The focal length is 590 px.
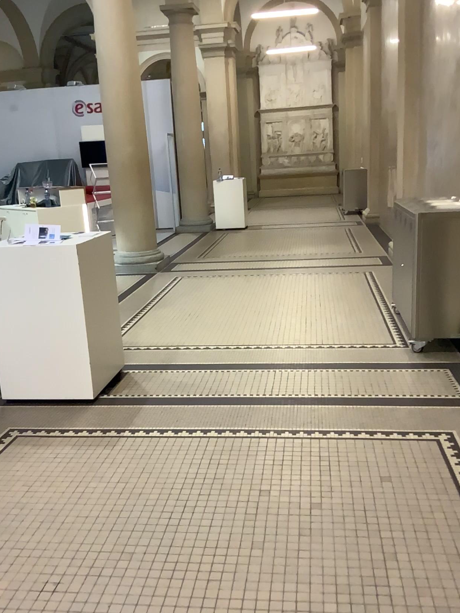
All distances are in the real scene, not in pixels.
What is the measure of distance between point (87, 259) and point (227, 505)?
5.77 ft

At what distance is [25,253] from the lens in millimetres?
3549

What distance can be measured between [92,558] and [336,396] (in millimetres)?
1831

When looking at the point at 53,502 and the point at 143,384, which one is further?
the point at 143,384

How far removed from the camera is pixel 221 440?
3.15m

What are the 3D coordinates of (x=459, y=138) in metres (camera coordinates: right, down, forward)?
(1.86, -1.36, 4.76)

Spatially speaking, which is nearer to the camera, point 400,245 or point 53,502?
point 53,502

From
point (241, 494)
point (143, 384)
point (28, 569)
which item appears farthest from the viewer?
point (143, 384)

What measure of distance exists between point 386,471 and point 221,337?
7.47ft

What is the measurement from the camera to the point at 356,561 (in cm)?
216

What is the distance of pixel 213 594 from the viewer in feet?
6.73

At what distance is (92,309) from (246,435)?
4.09 ft

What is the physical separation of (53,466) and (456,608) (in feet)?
6.28

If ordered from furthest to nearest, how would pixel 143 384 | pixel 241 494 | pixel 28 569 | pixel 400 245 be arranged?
pixel 400 245 > pixel 143 384 > pixel 241 494 > pixel 28 569

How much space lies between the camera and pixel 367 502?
8.24 ft

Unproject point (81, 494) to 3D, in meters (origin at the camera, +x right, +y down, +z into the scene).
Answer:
(-0.66, 0.84, 2.70)

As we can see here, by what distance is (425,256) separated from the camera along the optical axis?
13.3ft

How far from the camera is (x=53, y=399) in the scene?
147 inches

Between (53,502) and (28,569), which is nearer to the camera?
(28,569)

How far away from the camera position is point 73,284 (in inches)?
139

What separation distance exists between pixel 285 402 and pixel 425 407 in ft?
2.64

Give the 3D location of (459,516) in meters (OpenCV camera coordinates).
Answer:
(0.91, 0.83, 2.37)

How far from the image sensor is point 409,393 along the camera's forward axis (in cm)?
359
